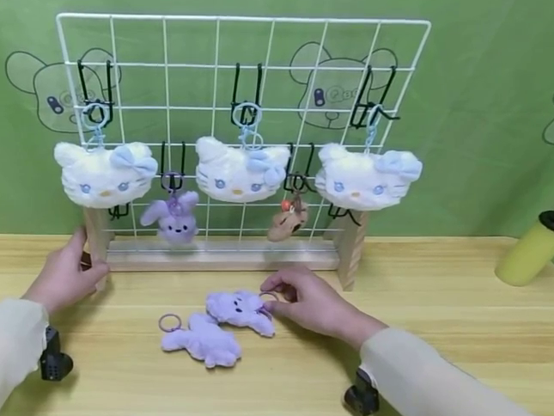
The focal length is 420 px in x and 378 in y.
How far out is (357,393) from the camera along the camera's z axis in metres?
0.449

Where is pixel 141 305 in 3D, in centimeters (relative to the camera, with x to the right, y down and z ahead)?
(-18.2, 14.6, 53.7)

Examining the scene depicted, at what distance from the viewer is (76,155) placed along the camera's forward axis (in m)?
0.415

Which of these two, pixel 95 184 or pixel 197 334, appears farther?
pixel 197 334

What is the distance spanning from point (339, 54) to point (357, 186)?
0.166m

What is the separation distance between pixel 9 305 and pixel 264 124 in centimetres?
37.2

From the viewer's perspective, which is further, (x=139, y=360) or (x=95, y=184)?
(x=139, y=360)

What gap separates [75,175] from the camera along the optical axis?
0.419 metres

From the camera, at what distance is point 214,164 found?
46.0 centimetres

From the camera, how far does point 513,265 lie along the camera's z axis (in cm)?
66.8

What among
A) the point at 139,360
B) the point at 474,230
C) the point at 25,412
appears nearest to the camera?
the point at 25,412

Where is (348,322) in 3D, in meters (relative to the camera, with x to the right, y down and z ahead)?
(0.075, 0.137, 0.464)

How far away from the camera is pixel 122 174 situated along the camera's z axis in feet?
1.417

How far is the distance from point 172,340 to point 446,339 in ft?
1.166

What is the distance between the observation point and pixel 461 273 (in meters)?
0.690

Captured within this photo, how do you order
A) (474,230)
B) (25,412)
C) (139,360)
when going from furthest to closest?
(474,230), (139,360), (25,412)

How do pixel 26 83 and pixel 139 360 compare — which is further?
pixel 139 360

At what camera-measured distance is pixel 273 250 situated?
2.043 ft

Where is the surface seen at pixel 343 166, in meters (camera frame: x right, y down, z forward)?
(0.072, -0.051, 0.482)

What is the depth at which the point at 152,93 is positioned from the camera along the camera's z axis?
481 mm

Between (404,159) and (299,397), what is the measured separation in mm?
314

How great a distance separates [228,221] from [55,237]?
0.880 ft

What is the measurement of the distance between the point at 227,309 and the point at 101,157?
0.839 feet
